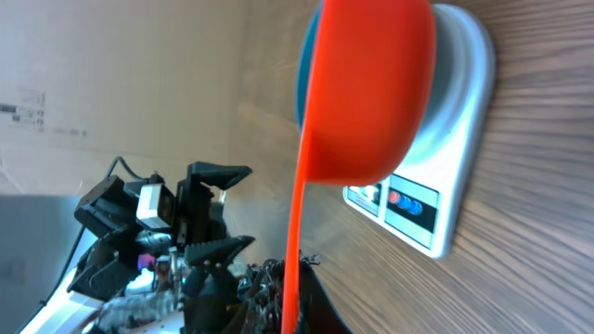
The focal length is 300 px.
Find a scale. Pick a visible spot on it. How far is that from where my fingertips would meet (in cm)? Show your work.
Where the fingertips would meet: at (293, 276), depth ≈ 9.5 cm
Scale: at (411, 203), depth ≈ 28.4 cm
Forward = object depth - fingertip depth = 28.4 - 9.5 = 18.9 cm
Right of the fingertips ≈ 11.1 cm
Down from the fingertips ≈ 0.1 cm
Total distance = √(forward² + right² + down²) = √(18.9² + 11.1² + 0.1²) = 21.9 cm
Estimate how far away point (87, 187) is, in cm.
94.6
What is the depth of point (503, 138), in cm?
23.0
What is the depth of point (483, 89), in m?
0.227
